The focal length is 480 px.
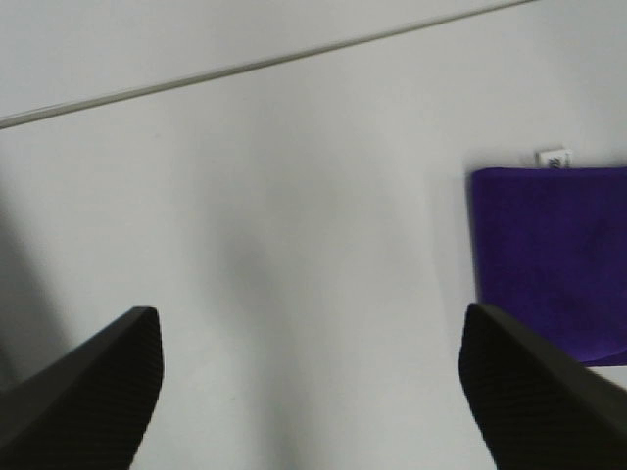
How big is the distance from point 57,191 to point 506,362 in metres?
0.334

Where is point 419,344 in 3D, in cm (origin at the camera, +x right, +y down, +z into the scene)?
(8.0, 9.6, 35.8)

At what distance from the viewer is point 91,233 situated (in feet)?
1.133

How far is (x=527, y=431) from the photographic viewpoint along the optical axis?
0.092m

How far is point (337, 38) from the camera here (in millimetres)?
381

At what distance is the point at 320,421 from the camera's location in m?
0.345

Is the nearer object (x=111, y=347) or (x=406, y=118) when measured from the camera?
(x=111, y=347)

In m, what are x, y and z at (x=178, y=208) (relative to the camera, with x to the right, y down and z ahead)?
(-0.097, -0.004, 0.353)

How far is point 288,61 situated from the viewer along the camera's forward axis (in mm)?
376

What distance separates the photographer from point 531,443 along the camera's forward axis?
0.295 feet

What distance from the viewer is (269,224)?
1.175 ft

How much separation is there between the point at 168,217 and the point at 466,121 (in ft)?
0.790

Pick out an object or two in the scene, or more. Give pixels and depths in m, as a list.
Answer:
- towel (549, 255): 0.360 m

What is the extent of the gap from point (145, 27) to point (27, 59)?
3.40 inches

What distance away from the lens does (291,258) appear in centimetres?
35.6

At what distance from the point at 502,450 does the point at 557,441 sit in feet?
0.080

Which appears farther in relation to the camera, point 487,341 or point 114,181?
point 114,181
